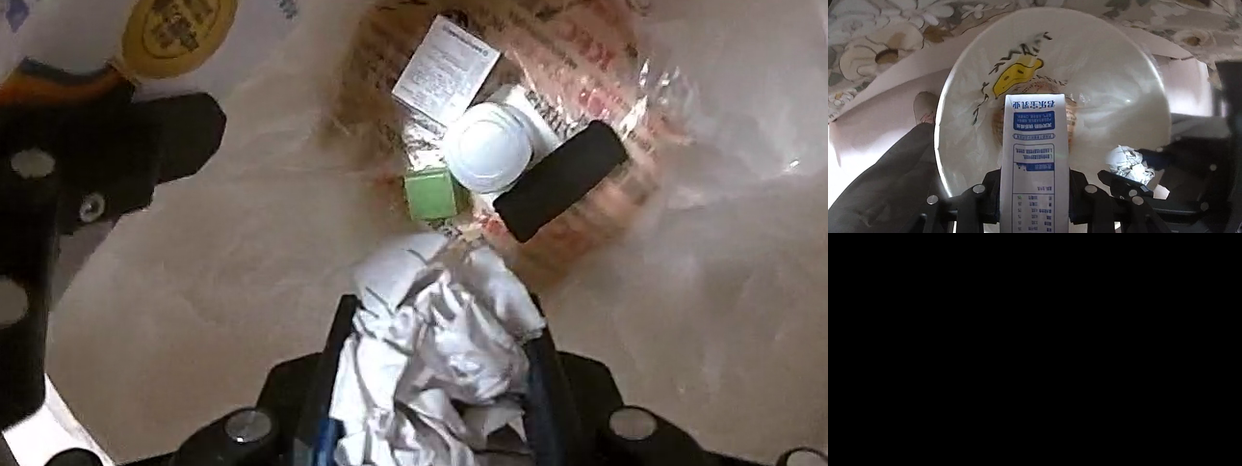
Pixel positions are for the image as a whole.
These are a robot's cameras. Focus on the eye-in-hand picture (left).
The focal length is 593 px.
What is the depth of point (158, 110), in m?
0.101
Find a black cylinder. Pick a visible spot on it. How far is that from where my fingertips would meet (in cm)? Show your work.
Where the fingertips would meet: at (440, 334), depth ≈ 12.9 cm
Black cylinder: at (565, 182), depth ≈ 34.7 cm
Ahead = object depth - fingertip depth = 34.7 - 12.9 = 21.8 cm
Right of the fingertips ≈ 7.5 cm
Down from the fingertips ≈ -3.0 cm
Distance = √(ahead² + right² + down²) = √(21.8² + 7.5² + (-3.0)²) = 23.2 cm
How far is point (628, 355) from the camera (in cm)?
19.6
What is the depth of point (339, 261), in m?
0.303
